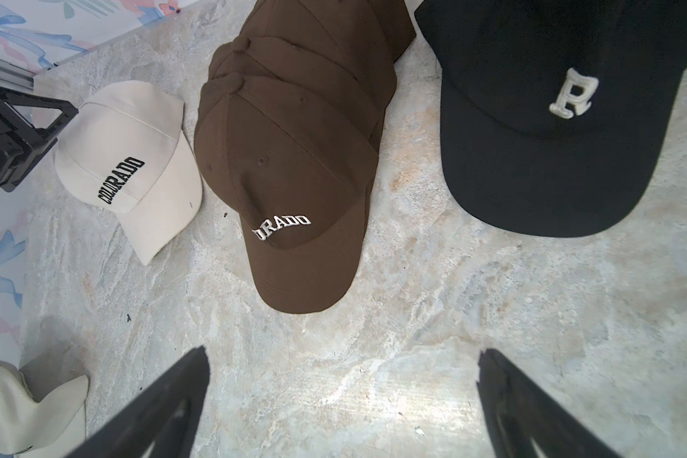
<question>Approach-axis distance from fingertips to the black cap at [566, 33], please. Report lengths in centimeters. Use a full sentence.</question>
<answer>In the gripper's forward direction, the gap from the tips to the black cap at [566, 33] measures 15.7 cm.</answer>
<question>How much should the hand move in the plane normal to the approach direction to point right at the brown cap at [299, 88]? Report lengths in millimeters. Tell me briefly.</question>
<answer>You'd move 40 mm to the left and 61 mm up.</answer>
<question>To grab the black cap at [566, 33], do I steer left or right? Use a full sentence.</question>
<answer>The black cap at [566, 33] is positioned to the gripper's right.</answer>
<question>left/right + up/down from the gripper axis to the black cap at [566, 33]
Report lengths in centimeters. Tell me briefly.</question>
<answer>It's 14.5 cm to the right and 9.6 cm up.</answer>
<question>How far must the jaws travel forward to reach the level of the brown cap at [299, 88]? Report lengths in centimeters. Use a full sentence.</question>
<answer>The fingertips would draw even with the brown cap at [299, 88] after a forward move of 17.5 cm.</answer>
